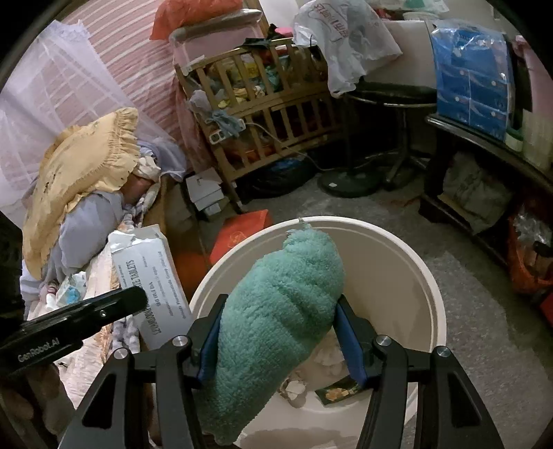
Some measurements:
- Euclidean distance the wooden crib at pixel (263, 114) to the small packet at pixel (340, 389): 1.054 m
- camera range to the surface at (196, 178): 1.209 m
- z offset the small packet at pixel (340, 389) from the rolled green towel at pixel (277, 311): 0.213 m
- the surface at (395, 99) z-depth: 0.590 m
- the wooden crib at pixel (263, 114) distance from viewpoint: 0.870 m
